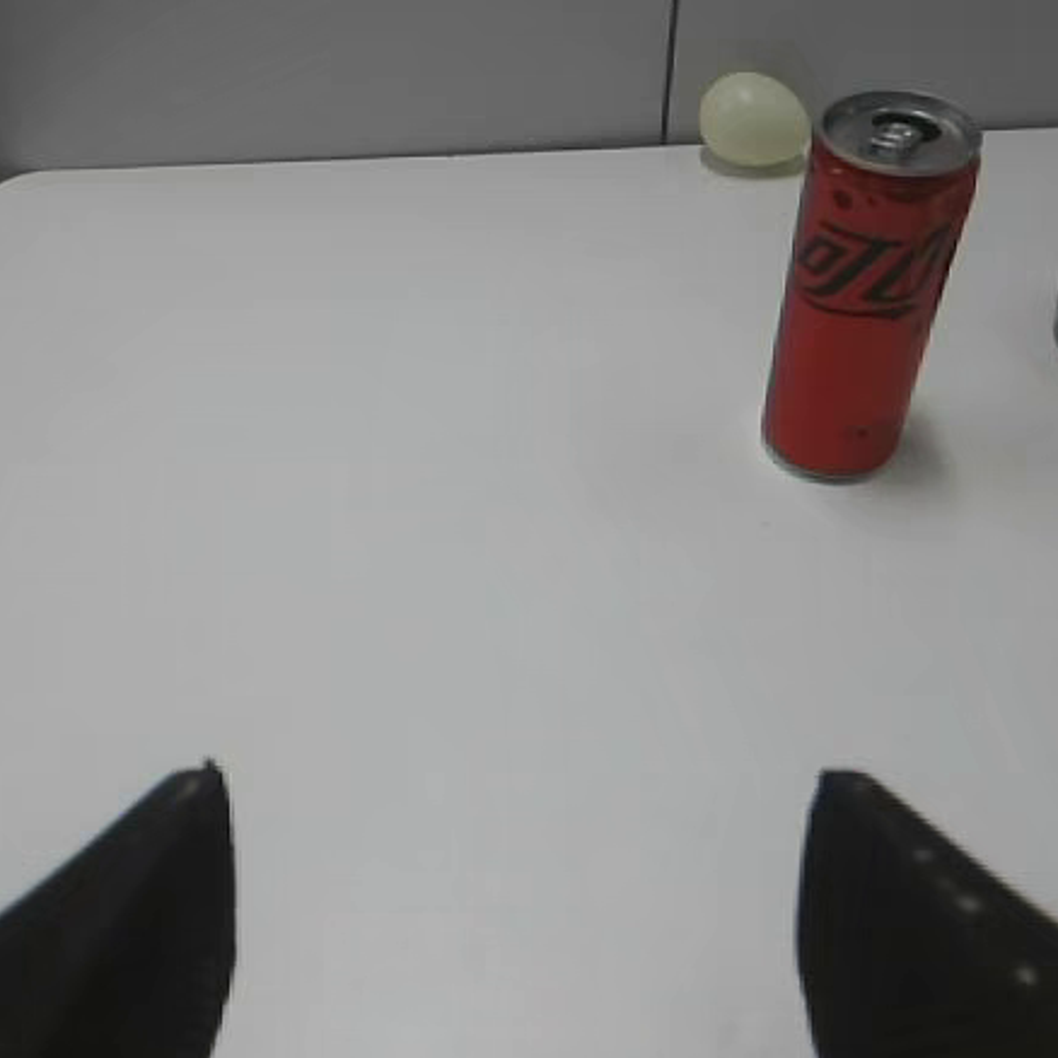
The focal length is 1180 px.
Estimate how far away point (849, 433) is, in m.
0.445
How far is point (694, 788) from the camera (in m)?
0.370
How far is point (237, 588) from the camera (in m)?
0.432
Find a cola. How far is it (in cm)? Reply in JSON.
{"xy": [870, 286], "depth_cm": 39.4}
